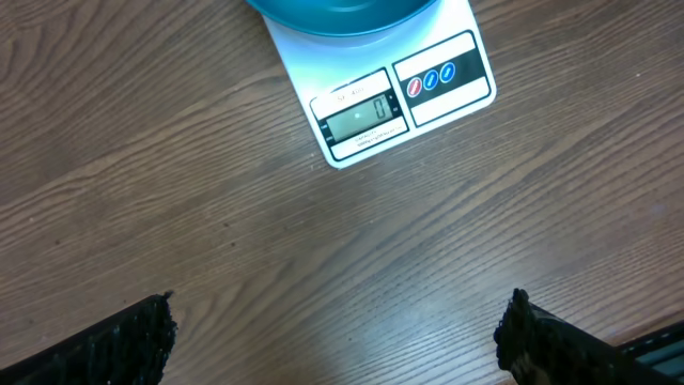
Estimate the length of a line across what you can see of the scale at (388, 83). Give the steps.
Actual size ≈ 15.3 cm
Edges: (297, 96), (475, 19)
Size in the image = sqrt((475 - 297)^2 + (96 - 19)^2) = 194 px
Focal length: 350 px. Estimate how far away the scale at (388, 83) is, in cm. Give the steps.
Depth = focal length * actual size / size in the image = 350 * 15.3 / 194 = 27.6 cm
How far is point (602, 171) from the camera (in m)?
0.30
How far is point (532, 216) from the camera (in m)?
0.31
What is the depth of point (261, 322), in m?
0.33
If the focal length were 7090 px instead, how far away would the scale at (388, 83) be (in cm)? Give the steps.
Depth = focal length * actual size / size in the image = 7090 * 15.3 / 194 = 559.2 cm
